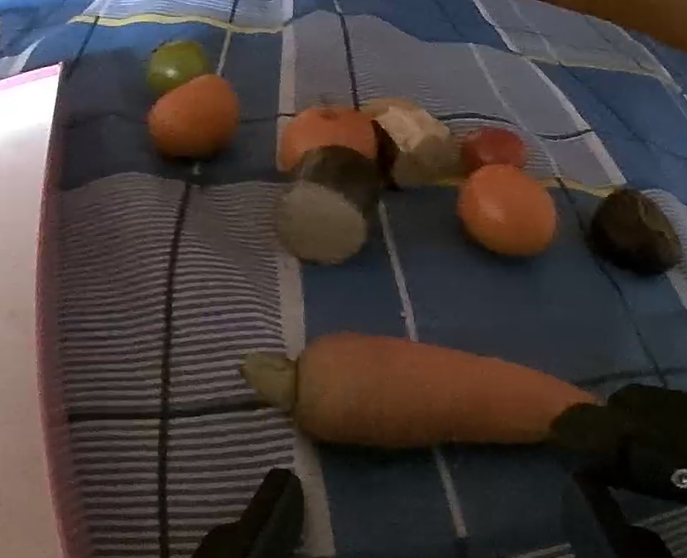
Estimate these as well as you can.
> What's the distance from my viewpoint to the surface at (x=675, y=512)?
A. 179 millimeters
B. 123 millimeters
B
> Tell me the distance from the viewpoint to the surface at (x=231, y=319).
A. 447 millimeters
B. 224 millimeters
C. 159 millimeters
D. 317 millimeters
C
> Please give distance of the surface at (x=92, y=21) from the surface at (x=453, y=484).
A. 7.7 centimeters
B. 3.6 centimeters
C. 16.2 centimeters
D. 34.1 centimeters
D
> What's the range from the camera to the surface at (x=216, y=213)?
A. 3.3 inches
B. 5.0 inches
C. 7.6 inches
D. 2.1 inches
C
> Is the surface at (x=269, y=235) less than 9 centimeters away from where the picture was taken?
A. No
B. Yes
A
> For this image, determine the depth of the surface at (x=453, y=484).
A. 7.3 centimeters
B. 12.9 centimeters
B
